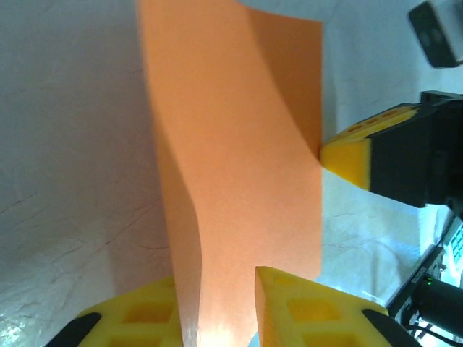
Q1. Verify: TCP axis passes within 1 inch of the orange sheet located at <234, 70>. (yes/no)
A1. No

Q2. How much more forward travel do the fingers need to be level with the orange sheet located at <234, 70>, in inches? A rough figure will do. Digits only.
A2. 3

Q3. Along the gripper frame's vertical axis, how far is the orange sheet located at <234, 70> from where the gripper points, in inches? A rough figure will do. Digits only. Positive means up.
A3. 2

